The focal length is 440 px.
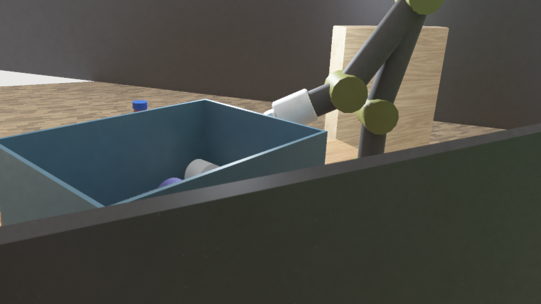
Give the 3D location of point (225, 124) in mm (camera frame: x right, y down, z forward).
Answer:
(-89, -55, 879)

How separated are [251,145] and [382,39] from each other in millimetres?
323

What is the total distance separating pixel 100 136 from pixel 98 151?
0.087 ft

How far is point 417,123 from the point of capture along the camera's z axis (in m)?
2.017

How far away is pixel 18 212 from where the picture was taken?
606 mm

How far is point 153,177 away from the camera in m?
0.850

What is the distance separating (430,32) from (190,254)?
6.047 ft

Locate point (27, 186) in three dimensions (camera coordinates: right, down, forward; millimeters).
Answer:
(-306, 43, 562)

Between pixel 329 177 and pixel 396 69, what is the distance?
623 mm

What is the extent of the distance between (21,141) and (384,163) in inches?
21.33

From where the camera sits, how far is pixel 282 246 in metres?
0.321

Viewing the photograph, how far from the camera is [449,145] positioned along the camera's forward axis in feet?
1.320

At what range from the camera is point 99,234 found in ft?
0.810

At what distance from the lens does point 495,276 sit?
1.676 ft

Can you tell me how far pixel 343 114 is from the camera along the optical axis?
69.62 inches

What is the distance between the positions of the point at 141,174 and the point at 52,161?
0.558ft

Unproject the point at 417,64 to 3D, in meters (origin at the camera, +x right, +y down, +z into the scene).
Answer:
(0.633, -0.377, 1.895)

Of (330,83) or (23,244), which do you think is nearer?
(23,244)

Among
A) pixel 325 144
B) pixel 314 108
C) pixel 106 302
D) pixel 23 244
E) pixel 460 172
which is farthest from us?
pixel 314 108

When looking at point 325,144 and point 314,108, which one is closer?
point 325,144

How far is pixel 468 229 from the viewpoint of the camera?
1.466 feet

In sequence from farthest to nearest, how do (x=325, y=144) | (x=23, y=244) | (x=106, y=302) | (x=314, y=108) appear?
(x=314, y=108) > (x=325, y=144) > (x=106, y=302) > (x=23, y=244)
